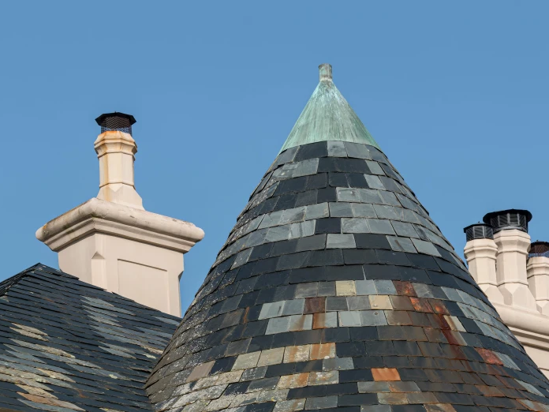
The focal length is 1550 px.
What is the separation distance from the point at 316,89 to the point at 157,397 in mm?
4191

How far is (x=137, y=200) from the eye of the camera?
904 inches

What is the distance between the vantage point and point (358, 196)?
16360mm

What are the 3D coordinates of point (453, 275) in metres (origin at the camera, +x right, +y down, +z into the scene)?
(1.85, 0.71, 15.99)

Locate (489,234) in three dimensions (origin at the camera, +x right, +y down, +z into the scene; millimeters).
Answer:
(3698, 482, 26610)

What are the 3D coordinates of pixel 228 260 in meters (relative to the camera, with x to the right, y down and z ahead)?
(-0.50, 0.58, 16.66)

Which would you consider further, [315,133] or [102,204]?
[102,204]

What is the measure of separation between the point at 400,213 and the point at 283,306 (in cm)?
187

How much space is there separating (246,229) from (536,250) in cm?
1222

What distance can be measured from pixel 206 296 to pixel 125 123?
25.3ft

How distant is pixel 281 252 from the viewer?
15938mm

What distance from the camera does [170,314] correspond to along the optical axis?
72.5ft

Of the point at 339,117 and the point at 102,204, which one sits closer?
the point at 339,117

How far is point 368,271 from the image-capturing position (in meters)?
15.5

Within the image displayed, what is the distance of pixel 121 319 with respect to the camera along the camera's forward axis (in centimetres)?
1916

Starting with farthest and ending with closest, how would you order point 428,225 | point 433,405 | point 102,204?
point 102,204 > point 428,225 > point 433,405

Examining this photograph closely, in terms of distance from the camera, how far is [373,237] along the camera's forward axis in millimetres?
15852

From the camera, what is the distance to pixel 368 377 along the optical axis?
1426 cm

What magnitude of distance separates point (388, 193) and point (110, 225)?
21.9 ft

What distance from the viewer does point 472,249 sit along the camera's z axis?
1030 inches

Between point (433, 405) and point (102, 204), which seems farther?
point (102, 204)

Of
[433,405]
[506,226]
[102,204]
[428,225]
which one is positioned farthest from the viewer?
[506,226]

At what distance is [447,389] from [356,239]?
2193 mm
